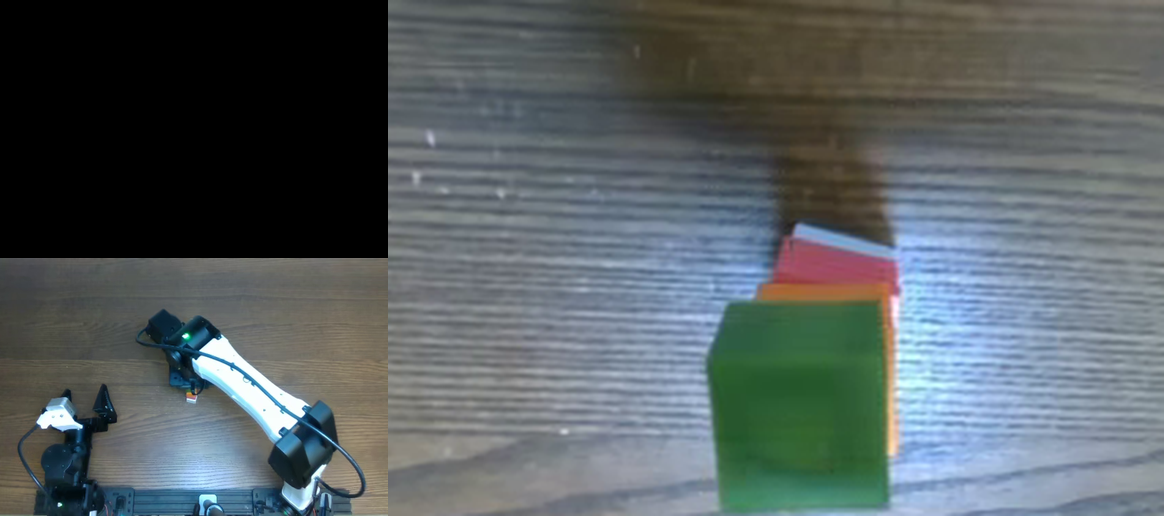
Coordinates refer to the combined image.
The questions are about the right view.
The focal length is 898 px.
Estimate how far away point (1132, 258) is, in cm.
22.8
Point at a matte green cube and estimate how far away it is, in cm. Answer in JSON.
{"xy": [801, 405], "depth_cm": 13.4}
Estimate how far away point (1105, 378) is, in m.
0.241
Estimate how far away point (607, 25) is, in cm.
20.4
